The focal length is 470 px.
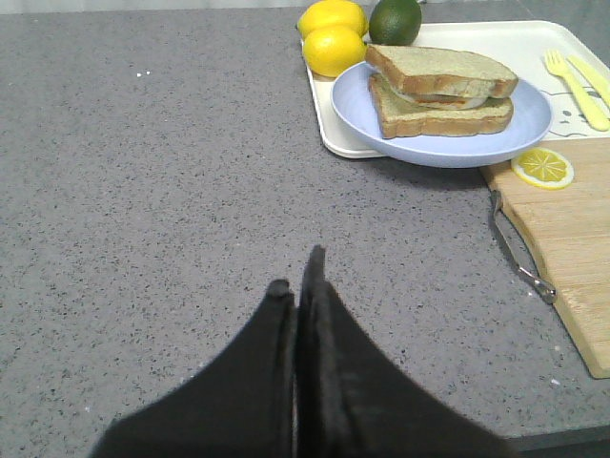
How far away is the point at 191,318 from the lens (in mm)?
354

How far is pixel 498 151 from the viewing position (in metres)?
0.41

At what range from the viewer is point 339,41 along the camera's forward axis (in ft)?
1.78

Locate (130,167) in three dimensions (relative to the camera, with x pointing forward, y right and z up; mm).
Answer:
(466, -174, 40)

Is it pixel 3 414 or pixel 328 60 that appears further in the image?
pixel 328 60

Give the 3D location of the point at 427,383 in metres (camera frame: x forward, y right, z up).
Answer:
(0.322, 0.083, -0.120)

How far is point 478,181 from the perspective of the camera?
18.10 inches

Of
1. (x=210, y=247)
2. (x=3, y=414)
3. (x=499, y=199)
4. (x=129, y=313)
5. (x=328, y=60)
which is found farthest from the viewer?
(x=328, y=60)

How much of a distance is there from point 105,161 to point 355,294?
0.933 feet

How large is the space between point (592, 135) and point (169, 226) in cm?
45.1

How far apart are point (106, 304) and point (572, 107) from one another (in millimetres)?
532

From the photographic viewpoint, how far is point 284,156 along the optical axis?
0.48m

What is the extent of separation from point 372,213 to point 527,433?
0.21 metres

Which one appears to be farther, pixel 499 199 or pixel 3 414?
pixel 499 199

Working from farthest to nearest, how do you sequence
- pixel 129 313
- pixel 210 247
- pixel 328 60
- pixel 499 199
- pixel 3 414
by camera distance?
pixel 328 60, pixel 499 199, pixel 210 247, pixel 129 313, pixel 3 414

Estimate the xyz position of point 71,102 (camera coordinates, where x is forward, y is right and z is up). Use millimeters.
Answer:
(538, -268, 120)

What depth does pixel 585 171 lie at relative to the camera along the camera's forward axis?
1.480 feet

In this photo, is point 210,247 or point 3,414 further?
point 210,247

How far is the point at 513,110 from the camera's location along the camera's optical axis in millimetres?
478

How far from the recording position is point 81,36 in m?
0.64

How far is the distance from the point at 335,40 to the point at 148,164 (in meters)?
0.25

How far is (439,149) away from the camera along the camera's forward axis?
0.46 meters

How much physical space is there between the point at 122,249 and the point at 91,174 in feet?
0.35
